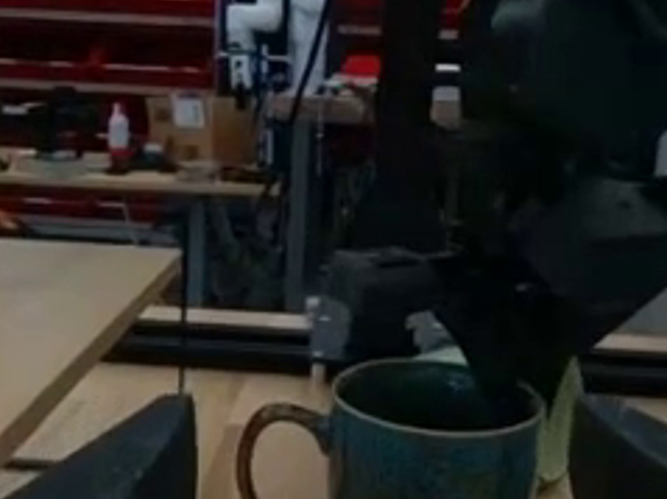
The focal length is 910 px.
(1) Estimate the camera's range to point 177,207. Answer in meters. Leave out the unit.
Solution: 3.20
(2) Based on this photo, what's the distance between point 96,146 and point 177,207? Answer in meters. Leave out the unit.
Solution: 0.45
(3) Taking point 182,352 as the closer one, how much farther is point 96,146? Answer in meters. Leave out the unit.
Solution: 2.57
